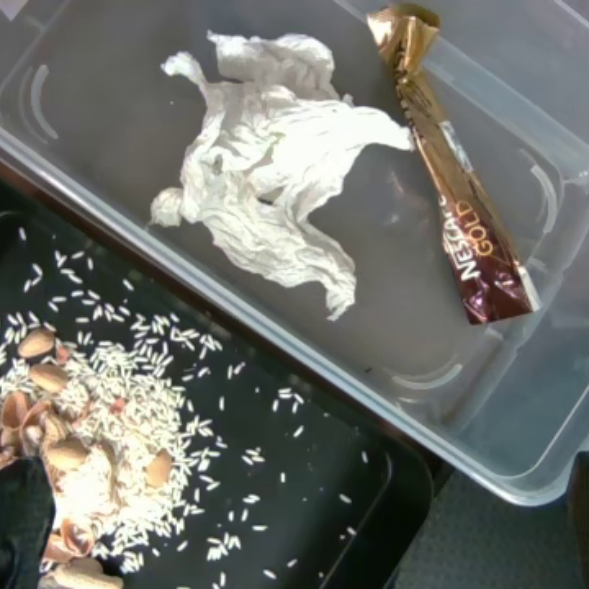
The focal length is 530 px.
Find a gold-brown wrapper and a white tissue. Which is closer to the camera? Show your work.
Gold-brown wrapper: pixel (496, 288), depth ≈ 27.1 cm
White tissue: pixel (285, 136), depth ≈ 24.3 cm
Comparison: 24.3 < 27.1
Answer: white tissue
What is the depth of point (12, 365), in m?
0.27
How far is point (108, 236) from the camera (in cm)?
27.6
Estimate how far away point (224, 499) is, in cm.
27.5
